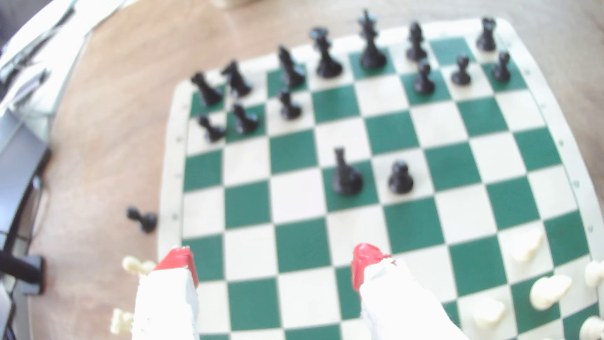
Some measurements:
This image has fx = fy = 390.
The knight at (345, 175) is how far from the camera?
A. 0.242 meters B. 0.384 meters C. 0.152 meters
-> A
What's the range from the camera to the black pawn at (400, 177)?
A. 0.135 meters B. 0.237 meters
-> B
What is the depth value of pixel (279, 235)?
A. 0.245 meters B. 0.542 meters C. 0.165 meters D. 0.364 meters
-> A
How far away does pixel (97, 252) sit from the point where this was shot?
A. 0.266 meters B. 0.169 meters
-> A
